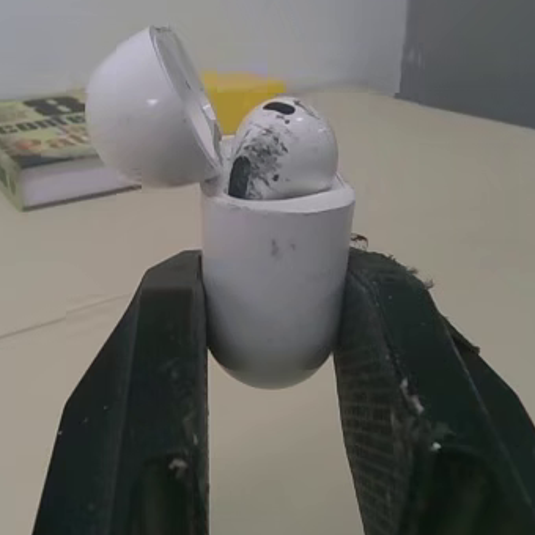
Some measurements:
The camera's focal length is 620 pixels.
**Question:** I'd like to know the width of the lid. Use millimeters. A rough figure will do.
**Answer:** around 16 mm

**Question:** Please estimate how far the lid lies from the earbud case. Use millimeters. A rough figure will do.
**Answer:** around 26 mm

